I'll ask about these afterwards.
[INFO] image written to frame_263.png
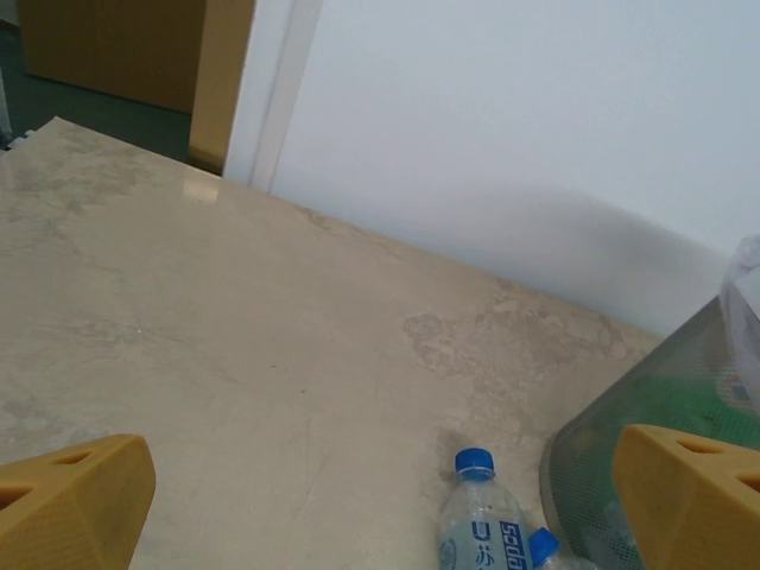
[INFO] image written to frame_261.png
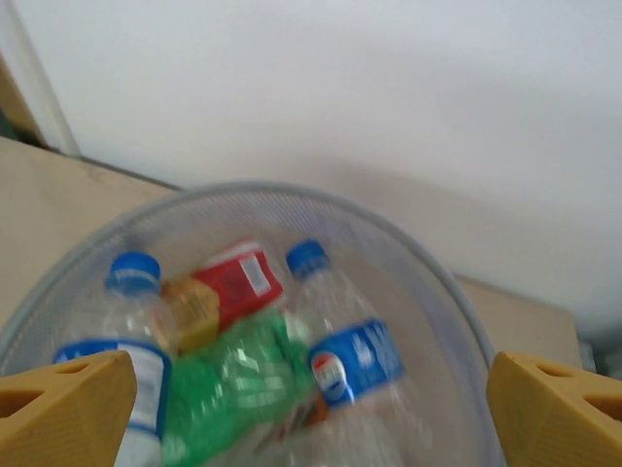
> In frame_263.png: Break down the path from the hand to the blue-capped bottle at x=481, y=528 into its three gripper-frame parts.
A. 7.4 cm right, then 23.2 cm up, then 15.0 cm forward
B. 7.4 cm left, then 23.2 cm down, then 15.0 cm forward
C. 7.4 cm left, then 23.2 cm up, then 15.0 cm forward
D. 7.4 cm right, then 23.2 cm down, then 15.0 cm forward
D
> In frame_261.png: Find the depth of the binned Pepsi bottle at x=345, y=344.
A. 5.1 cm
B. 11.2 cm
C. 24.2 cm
C
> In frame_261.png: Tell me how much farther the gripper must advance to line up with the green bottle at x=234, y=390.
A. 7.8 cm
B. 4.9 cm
A
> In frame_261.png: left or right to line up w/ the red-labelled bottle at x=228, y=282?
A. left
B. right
A
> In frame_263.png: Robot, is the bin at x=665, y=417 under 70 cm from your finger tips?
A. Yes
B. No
A
